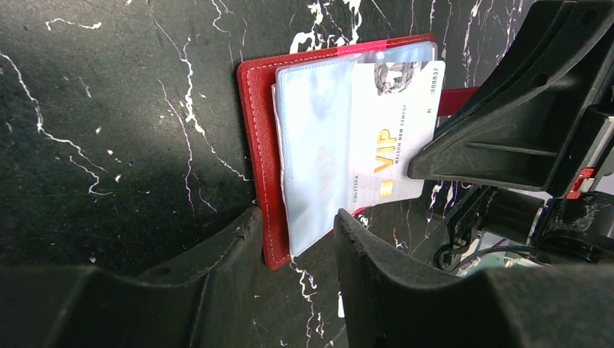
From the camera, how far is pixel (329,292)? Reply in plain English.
About 8.5 inches from the camera.
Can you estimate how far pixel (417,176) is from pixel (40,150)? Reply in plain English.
Best guess: 7.0 inches.
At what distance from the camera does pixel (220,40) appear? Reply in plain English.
Somewhere near 4.6 inches.
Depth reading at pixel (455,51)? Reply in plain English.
Depth: 9.8 inches.
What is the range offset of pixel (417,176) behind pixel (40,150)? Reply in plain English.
The gap is 4.0 inches.
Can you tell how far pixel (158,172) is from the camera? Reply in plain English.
4.4 inches or so.
